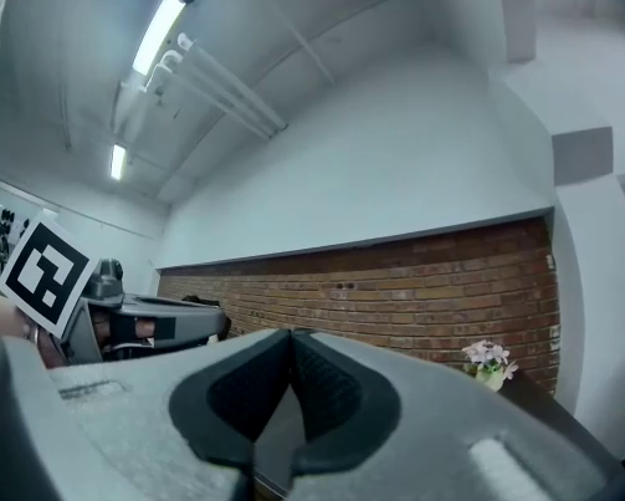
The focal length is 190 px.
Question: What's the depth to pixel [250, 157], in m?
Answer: 2.02

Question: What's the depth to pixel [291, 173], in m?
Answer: 1.48

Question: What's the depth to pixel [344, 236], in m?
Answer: 1.06

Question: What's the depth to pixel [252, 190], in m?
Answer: 1.77

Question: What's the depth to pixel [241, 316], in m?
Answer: 1.59

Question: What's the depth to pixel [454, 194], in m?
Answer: 0.77

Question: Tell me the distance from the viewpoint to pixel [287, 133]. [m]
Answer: 1.69

